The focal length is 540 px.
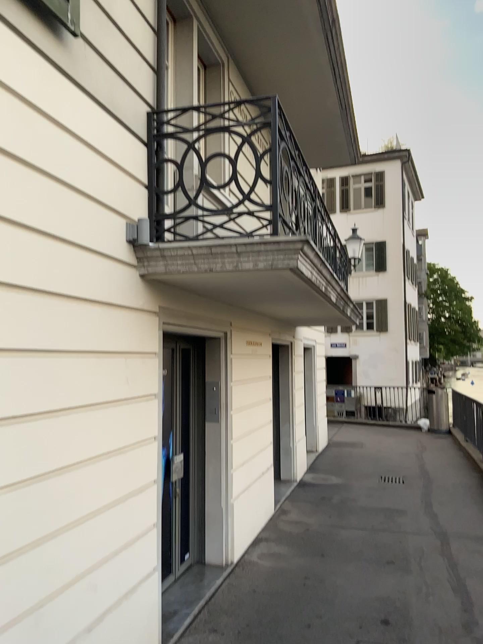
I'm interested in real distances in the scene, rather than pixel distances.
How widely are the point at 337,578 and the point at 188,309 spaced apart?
105 inches

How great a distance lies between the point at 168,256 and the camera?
321 centimetres

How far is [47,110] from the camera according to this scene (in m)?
2.48

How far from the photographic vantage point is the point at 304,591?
438 cm

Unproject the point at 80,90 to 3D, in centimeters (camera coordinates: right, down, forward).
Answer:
(-83, -118, 276)

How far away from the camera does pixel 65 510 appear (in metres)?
2.54

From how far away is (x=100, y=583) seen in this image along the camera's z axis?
9.18ft

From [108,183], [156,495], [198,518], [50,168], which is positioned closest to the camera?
[50,168]

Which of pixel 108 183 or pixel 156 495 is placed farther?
pixel 156 495

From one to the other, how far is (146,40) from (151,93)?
0.33 metres

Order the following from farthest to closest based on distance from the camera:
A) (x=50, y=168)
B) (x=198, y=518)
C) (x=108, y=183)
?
(x=198, y=518) > (x=108, y=183) > (x=50, y=168)

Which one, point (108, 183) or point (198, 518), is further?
point (198, 518)

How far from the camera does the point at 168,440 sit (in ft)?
15.5

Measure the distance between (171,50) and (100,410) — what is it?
3.29 m

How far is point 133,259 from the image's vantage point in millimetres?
3270

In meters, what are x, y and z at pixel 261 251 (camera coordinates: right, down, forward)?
(0.11, -0.40, 3.12)

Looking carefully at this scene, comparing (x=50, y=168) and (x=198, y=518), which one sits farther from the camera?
(x=198, y=518)

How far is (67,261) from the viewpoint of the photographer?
103 inches

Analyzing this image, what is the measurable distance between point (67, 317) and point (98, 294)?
31 centimetres

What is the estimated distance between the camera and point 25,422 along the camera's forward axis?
2.28m

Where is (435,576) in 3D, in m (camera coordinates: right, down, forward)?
(1.71, 2.27, 4.76)

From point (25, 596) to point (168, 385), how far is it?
262 centimetres

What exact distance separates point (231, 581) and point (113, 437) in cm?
228
